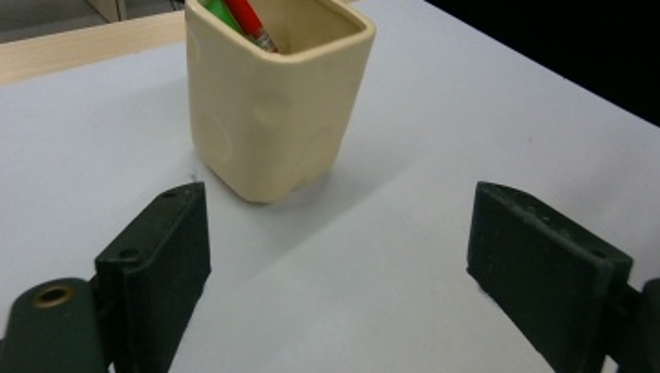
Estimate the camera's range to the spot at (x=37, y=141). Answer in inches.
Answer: Roughly 10.2 in from the viewpoint.
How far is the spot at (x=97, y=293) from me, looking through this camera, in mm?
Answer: About 65 mm from the camera.
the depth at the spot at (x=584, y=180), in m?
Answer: 0.355 m.
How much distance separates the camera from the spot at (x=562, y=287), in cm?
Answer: Depth: 7.4 cm.
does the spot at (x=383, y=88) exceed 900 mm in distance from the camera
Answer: Nope.
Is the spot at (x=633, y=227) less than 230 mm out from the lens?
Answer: Nope.
